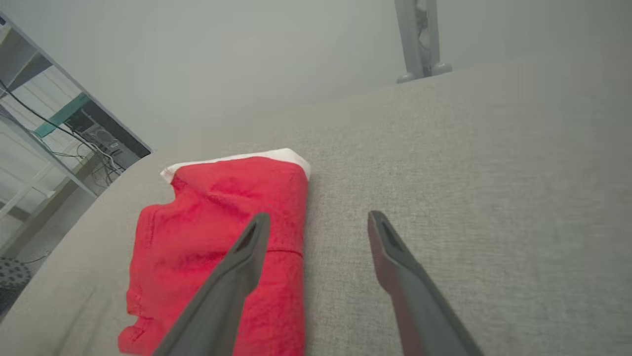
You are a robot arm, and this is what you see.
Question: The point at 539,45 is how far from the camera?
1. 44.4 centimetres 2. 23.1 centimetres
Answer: 1.

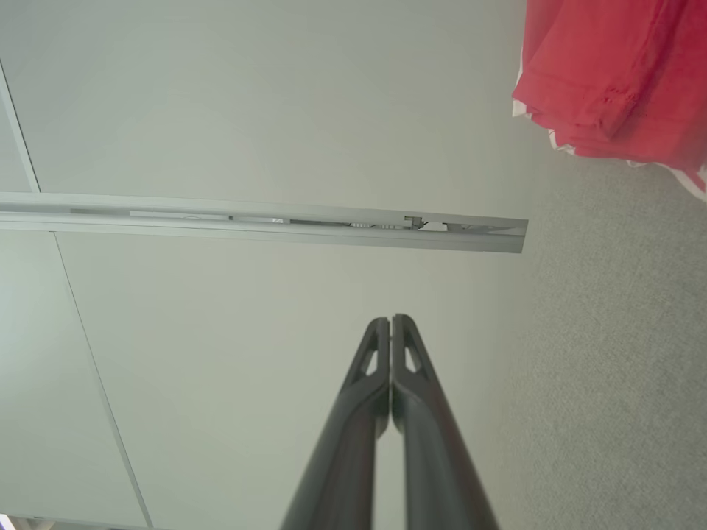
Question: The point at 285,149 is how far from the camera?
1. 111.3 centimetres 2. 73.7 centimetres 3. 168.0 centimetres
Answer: 2.

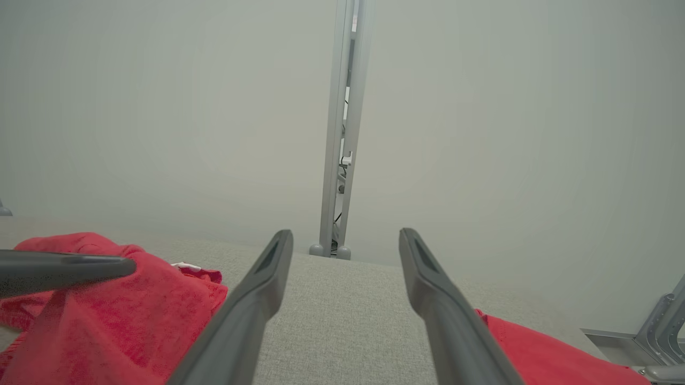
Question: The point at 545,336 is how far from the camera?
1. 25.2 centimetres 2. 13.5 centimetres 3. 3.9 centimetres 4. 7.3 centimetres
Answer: 1.

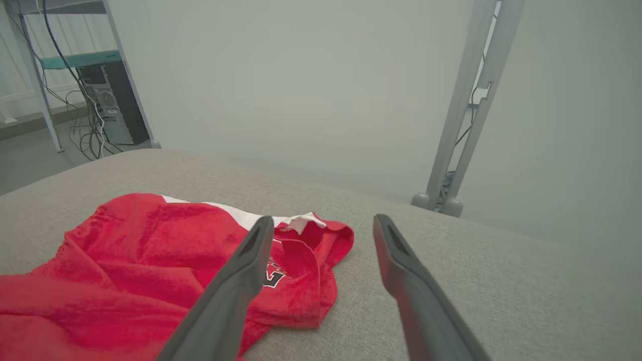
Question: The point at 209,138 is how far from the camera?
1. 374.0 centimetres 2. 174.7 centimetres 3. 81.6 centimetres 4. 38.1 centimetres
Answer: 3.

